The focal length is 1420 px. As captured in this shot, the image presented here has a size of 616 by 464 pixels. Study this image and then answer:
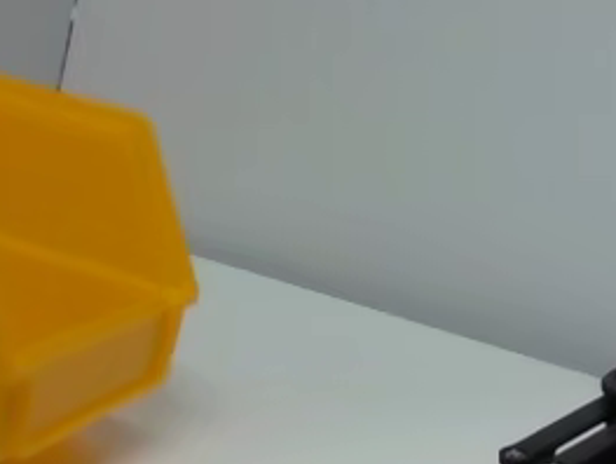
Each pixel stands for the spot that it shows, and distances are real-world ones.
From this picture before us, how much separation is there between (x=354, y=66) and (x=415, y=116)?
46 millimetres

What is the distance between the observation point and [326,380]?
673 millimetres

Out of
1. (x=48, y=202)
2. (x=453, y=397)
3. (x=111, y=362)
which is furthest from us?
(x=453, y=397)

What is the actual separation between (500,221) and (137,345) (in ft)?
1.23

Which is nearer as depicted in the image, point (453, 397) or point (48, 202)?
point (48, 202)

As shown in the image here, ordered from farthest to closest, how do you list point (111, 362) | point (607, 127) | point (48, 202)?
point (607, 127) → point (48, 202) → point (111, 362)

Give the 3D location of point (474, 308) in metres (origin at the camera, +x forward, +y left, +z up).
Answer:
(0.842, -0.097, -0.044)

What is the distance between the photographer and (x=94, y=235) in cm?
53.7

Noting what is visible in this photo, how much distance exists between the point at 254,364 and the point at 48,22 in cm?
28.1

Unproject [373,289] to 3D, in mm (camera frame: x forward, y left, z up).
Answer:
(855, -39, -34)

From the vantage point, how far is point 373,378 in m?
0.69

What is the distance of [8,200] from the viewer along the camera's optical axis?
1.788 feet

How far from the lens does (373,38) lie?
0.83 meters

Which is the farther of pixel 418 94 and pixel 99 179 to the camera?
pixel 418 94

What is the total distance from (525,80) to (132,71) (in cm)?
23.8

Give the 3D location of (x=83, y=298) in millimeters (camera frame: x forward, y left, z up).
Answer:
(536, 85, -25)

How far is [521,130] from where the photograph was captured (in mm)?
819

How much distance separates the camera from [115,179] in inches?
20.89

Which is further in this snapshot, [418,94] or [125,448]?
[418,94]

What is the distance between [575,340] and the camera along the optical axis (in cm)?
83.0

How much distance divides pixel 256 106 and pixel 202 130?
37mm

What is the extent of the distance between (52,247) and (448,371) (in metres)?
0.26

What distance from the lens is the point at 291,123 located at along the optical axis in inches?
33.51
